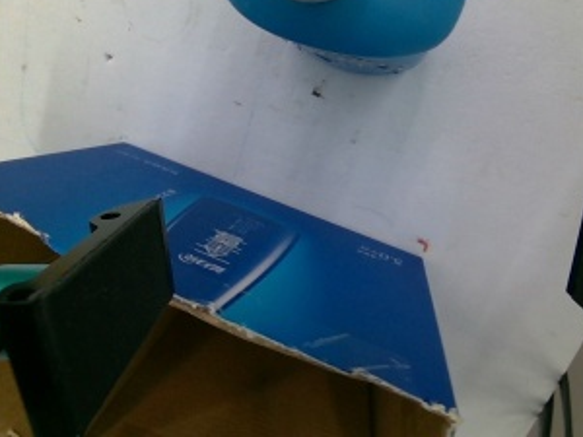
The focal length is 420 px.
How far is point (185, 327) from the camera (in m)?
0.34
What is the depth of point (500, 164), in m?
0.29
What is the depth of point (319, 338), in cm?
17.4
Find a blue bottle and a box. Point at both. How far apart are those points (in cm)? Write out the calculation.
Blue bottle: at (368, 18), depth ≈ 12.6 cm
Box: at (296, 350), depth ≈ 16.2 cm
Gap in the image plane ≈ 11.4 cm
Depth gap = 16.2 − 12.6 = 3.6 cm
Straight-line distance = √(gap in the image plane² + depth gap²) = √(11.4² + 3.6²) = 12.0 cm
